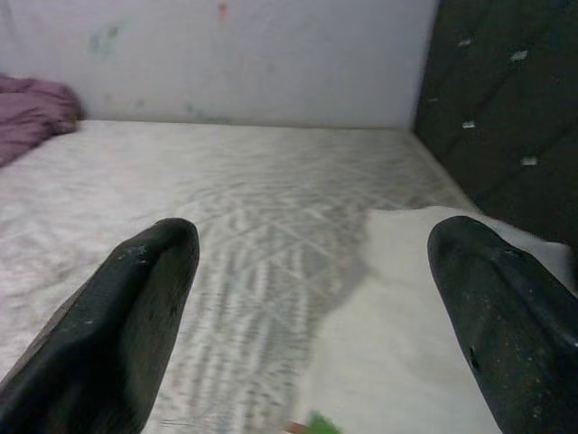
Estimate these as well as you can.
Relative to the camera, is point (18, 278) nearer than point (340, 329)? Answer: Nope
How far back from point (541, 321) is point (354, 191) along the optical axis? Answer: Depth difference is 0.875 m.
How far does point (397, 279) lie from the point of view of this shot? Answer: I'd say 0.449 m.
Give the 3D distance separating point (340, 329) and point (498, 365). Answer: My estimate is 0.353 m.
